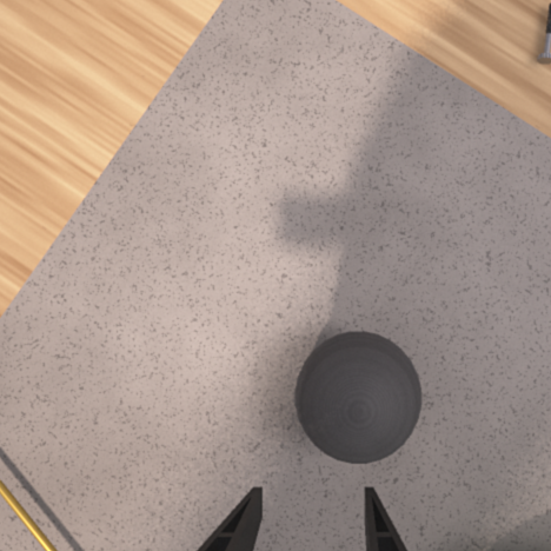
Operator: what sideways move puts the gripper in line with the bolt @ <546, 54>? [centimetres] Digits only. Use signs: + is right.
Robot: +9.4
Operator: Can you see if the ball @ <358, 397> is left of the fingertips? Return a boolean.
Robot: false
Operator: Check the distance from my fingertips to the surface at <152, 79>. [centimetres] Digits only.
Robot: 18.3
